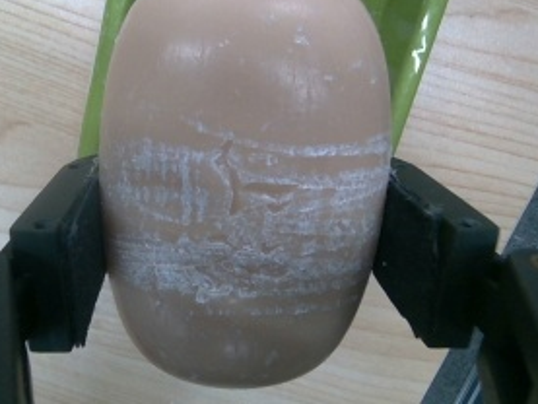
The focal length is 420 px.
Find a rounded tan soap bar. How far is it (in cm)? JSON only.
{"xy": [243, 133], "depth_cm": 6.8}
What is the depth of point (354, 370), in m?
0.183
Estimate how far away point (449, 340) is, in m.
0.073
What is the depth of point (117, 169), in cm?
7.7
